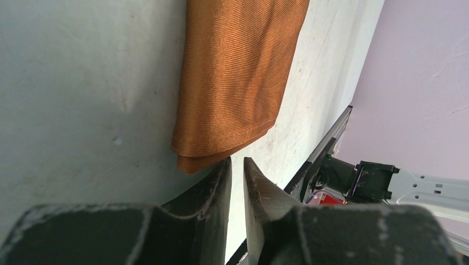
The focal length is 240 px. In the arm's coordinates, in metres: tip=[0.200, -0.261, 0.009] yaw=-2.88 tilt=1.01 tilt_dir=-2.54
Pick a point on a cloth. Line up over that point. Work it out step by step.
Cloth: pixel (243, 31)
Spot straight below the gripper: (226, 158)
Error right in the image ≈ -0.009 m, after correcting for the viewing angle (in raw pixels, the point is right of the landing spot)
Error up in the image ≈ 0.080 m
Image right, in the arm's axes = (cos(yaw), sin(yaw)) = (cos(-2.88), sin(-2.88)) = (-0.966, -0.259)
Image up, in the arm's axes = (-sin(yaw), cos(yaw)) = (0.259, -0.966)
Move = error right × image right + error up × image up = -0.009 × (-0.966, -0.259) + 0.080 × (0.259, -0.966) = (0.029, -0.075) m
Goal = tip + move = (0.200, -0.261) + (0.029, -0.075) = (0.229, -0.336) m
Length of the move = √(0.029² + (-0.075)²) = 0.080 m
Lined up to begin with (within 0.02 m)? 0.080 ≥ 0.02, so no
